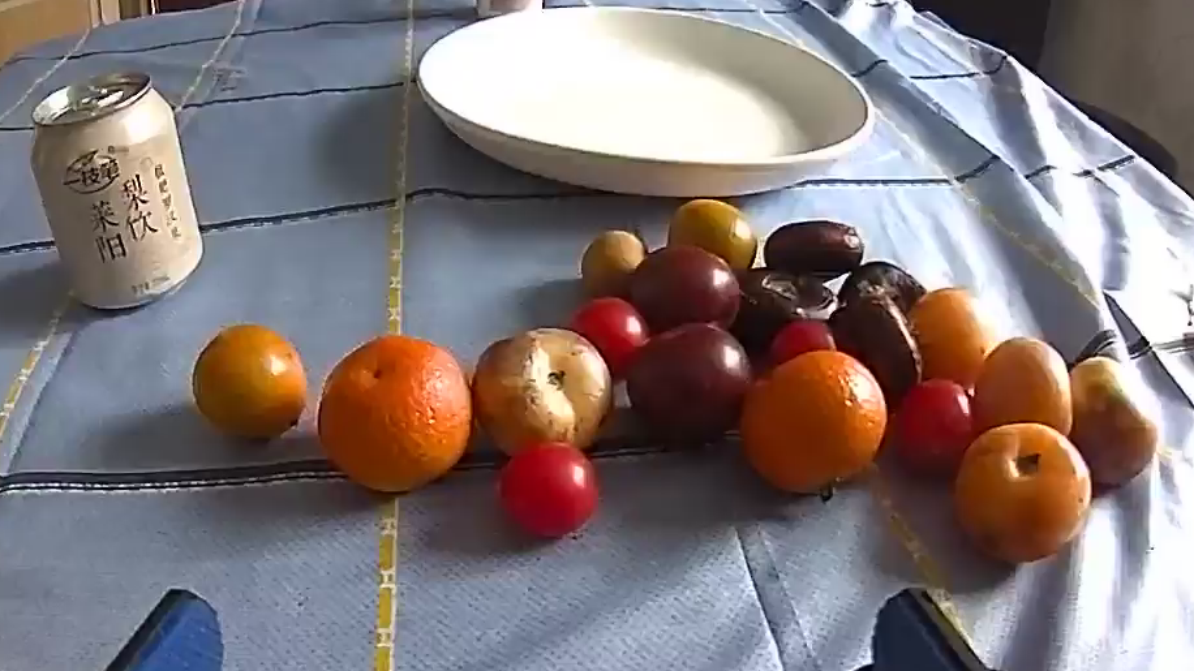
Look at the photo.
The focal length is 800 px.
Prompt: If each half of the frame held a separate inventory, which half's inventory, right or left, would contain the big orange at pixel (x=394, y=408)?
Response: Left.

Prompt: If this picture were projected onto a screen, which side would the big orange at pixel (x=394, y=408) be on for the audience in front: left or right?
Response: Left.

